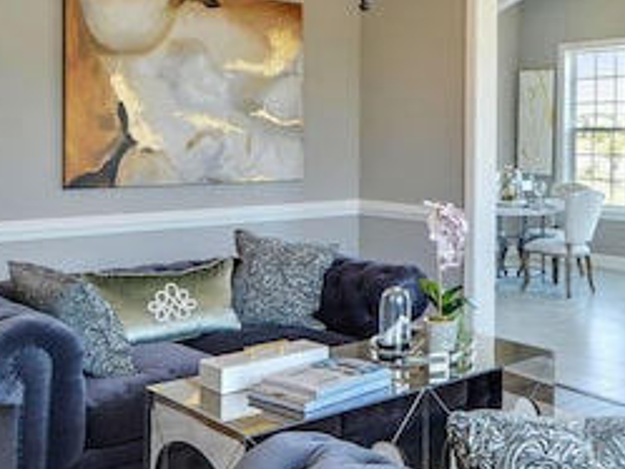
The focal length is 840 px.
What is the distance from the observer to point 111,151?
4.95m

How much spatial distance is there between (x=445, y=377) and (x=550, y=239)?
190 inches

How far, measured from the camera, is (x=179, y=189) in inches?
206

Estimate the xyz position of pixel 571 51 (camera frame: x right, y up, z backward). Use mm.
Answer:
(2802, 1988, -8671)

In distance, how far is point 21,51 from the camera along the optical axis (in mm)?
4692

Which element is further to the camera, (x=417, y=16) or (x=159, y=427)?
(x=417, y=16)

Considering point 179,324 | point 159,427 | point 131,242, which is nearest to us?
point 159,427

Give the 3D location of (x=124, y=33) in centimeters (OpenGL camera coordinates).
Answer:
(-102, 114, -490)

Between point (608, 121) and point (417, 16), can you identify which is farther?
point (608, 121)

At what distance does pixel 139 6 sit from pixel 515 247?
4642mm

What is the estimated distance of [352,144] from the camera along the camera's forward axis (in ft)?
19.1

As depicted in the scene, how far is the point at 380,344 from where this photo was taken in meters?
3.06

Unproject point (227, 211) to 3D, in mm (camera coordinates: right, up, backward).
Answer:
(-494, 156, -5399)

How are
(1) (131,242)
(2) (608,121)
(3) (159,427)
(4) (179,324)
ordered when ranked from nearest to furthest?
(3) (159,427) < (4) (179,324) < (1) (131,242) < (2) (608,121)

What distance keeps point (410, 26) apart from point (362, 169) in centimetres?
106

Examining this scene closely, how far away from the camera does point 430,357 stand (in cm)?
296

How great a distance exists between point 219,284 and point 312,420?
174 cm

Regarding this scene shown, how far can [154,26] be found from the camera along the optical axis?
497 centimetres

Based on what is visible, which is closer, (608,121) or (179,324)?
(179,324)

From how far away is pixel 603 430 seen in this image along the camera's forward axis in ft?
4.77

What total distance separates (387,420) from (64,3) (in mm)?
3107

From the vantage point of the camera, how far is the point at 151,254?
205 inches

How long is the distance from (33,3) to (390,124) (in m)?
2.22
